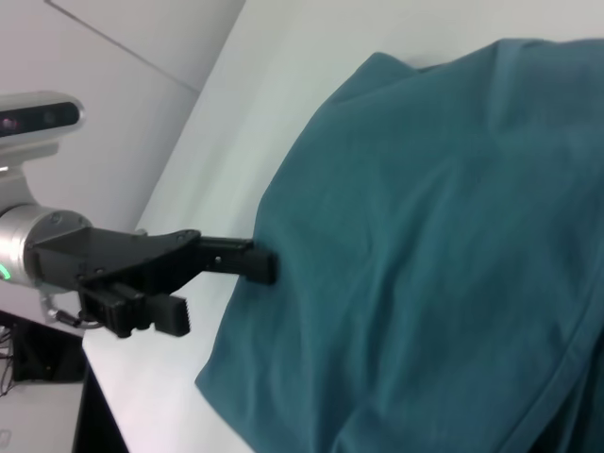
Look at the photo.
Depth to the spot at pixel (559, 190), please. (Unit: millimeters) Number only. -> 240
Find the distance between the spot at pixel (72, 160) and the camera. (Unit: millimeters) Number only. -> 803
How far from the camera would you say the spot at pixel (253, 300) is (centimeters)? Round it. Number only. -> 35
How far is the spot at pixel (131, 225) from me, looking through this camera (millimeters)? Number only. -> 853
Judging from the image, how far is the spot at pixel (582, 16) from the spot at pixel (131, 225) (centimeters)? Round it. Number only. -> 70
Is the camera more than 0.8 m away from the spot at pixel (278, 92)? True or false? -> False
